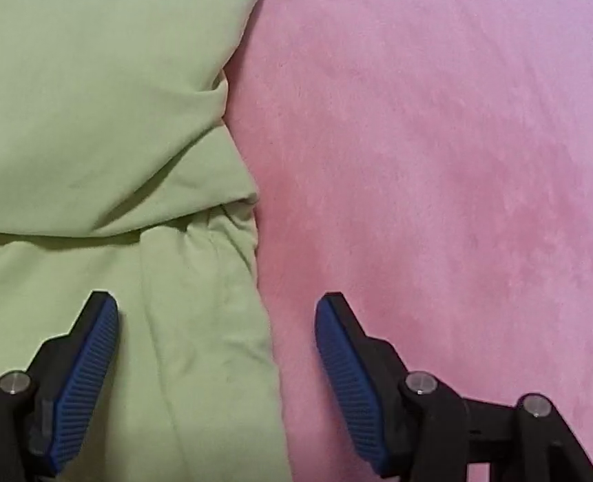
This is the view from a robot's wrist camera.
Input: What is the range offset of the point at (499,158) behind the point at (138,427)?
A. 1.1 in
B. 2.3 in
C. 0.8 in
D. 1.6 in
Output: B.
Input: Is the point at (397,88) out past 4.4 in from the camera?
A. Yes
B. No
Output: A.
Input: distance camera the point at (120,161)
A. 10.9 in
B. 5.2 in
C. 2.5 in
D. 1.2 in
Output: B.
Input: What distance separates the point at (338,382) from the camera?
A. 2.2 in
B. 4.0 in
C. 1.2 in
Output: B.
